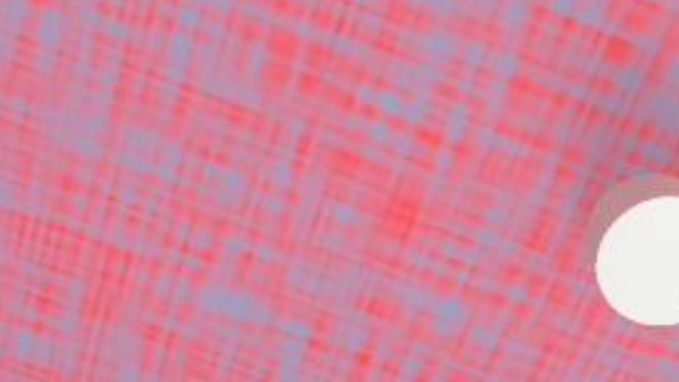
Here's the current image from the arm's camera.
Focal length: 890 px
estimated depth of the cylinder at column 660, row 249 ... 21.0 centimetres
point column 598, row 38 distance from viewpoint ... 21.8 centimetres
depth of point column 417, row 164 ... 23.3 centimetres
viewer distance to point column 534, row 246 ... 23.5 centimetres
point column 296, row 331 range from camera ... 25.0 centimetres
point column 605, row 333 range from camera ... 24.0 centimetres
